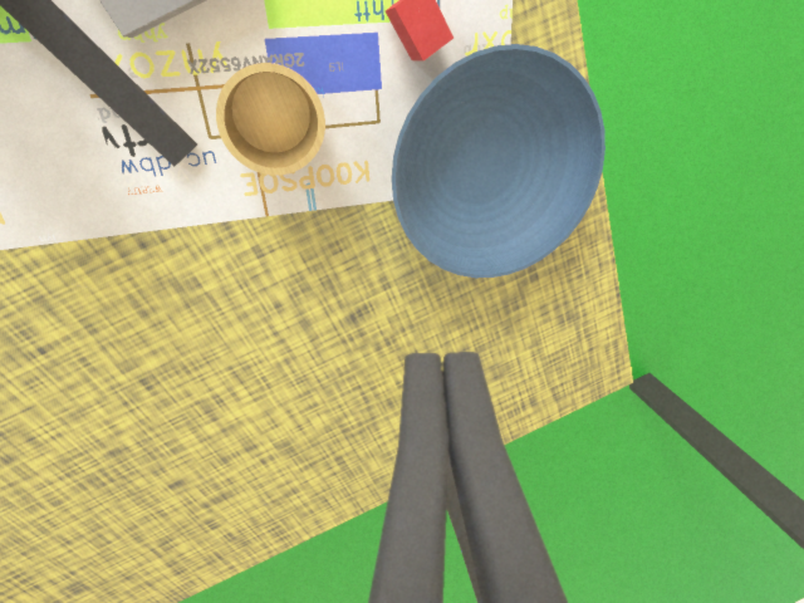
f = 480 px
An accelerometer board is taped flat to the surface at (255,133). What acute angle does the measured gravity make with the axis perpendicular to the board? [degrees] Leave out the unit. 0
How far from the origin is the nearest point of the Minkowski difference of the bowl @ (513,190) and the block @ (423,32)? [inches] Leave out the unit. 0.5
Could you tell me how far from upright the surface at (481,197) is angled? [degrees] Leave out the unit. 90
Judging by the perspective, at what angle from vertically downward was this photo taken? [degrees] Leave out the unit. 31
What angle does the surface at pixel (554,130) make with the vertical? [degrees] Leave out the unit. 52
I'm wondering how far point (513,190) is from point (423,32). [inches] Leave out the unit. 5.9
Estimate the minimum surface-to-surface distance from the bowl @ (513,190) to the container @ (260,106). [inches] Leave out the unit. 2.0
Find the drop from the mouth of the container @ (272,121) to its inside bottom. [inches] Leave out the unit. 1.9
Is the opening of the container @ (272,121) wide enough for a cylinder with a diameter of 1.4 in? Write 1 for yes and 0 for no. 1
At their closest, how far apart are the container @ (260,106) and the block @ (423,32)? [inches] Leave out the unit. 2.8
